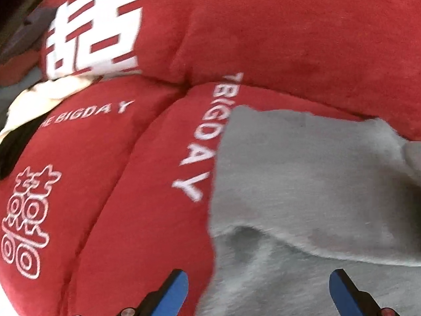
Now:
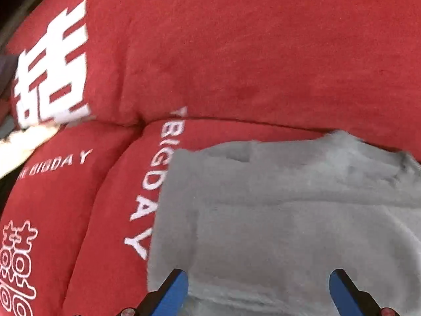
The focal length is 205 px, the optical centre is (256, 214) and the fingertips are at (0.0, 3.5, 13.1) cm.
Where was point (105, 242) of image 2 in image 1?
[147, 185]
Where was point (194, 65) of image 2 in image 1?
[262, 35]
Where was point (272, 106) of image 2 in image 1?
[327, 86]
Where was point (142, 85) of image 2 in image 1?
[202, 45]
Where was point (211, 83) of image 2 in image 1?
[275, 55]
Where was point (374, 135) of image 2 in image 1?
[408, 128]
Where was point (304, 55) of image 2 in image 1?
[365, 48]
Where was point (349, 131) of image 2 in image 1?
[387, 121]
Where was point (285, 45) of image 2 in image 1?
[349, 37]
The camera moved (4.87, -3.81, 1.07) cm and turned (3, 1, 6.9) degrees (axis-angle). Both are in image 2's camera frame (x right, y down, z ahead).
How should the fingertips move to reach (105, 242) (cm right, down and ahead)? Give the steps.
Same point in image 1: (147, 185)
Lens distortion: too large to triangulate
Estimated depth ~ 18.8 cm
Right of the camera ~ -17.4 cm
Down from the camera ~ 3.3 cm
Offset = (right, down, depth) - fingertips = (-17.4, 3.3, 18.8) - (0.0, 3.5, 13.1) = (-17.4, -0.2, 5.7) cm
Would closing now pinch that exact spot? no
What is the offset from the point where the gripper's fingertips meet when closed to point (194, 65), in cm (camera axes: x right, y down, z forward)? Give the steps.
Same point in image 1: (262, 35)
Lens distortion: too large to triangulate
Estimated depth ~ 17.4 cm
Right of the camera ~ -6.8 cm
Down from the camera ~ -16.4 cm
Offset = (right, down, depth) - fingertips = (-6.8, -16.4, 17.4) - (0.0, 3.5, 13.1) = (-6.8, -19.9, 4.3) cm
Would closing now pinch that exact spot? no
